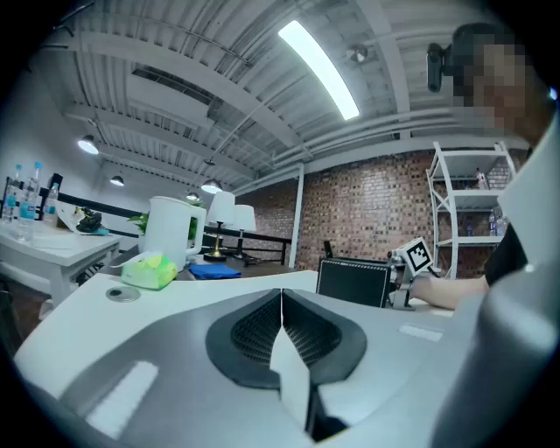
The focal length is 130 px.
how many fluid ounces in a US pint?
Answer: A US pint is 16 US fluid ounces.
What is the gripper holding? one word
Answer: Nothing
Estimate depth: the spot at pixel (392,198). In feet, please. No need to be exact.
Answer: The depth is 5 feet.
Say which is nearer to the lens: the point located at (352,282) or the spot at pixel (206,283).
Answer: The point located at (352,282), I think.
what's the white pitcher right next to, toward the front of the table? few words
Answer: a green and yellow packet
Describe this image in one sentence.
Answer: A fisheye view from a gripper over a white table in a workshop-like room with a brick wall, showing a white pitcher, a green and yellow packet, lamps, a black panel and a person at the right.
